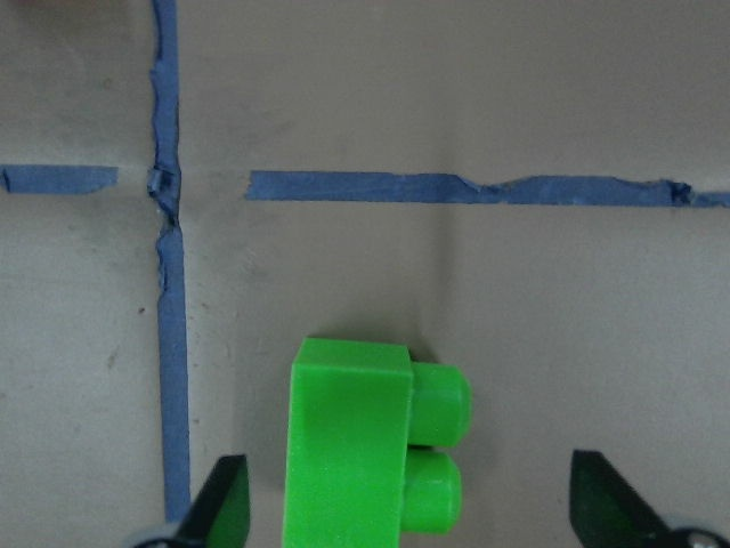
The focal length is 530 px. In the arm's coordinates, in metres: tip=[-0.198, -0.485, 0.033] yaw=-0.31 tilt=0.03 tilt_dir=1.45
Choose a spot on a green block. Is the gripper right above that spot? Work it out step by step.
Green block: pixel (361, 488)
Going straight down, the gripper lands at: (405, 459)
Offset right in the picture ≈ -0.015 m
Offset up in the picture ≈ -0.009 m
Picture right, in the arm's axes = (cos(yaw), sin(yaw)) = (cos(-0.31), sin(-0.31)) = (0.952, -0.305)
Picture up, in the arm's axes = (-sin(yaw), cos(yaw)) = (0.305, 0.952)
Move = offset right * picture right + offset up * picture up = -0.015 * (0.952, -0.305) + (-0.009) * (0.305, 0.952) = (-0.017, -0.004) m
Target = tip + move = (-0.198, -0.485) + (-0.017, -0.004) = (-0.215, -0.489) m
Length of the move = sqrt((-0.017)^2 + (-0.004)^2) = 0.017 m
Lined up (within 0.02 m)? 0.017 < 0.02, so yes
